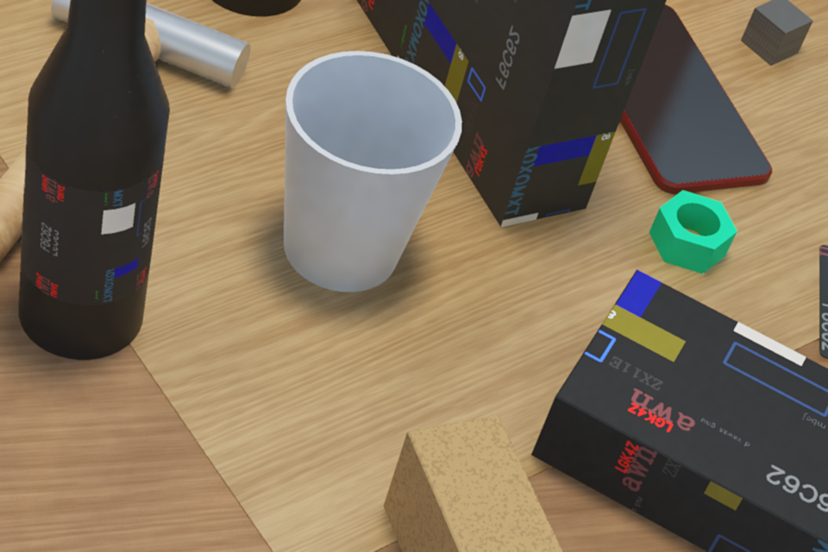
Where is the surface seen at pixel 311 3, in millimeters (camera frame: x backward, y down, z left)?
(-1037, -163, 61)

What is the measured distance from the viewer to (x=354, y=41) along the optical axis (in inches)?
40.19

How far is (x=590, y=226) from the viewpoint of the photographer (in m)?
0.955

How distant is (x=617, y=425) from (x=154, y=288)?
0.240 m

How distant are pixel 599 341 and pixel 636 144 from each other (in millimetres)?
203

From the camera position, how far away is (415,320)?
2.899 feet

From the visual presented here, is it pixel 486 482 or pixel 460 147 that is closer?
pixel 486 482

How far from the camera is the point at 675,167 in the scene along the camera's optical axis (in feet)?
3.247

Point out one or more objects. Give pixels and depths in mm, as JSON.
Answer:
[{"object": "cube", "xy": [776, 30], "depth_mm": 1070}, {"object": "phone", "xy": [688, 119], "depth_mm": 1021}]

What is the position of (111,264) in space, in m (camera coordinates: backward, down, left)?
(-0.780, -0.005, 0.136)

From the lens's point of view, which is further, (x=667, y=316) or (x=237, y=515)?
(x=667, y=316)

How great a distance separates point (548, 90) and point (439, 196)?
0.108m

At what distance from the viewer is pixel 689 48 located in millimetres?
1067

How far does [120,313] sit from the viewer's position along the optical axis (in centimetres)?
81.1

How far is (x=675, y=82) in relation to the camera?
1042 mm

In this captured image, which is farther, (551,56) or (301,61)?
(301,61)

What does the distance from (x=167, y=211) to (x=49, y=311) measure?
11.7 centimetres

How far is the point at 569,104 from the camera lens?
0.885m
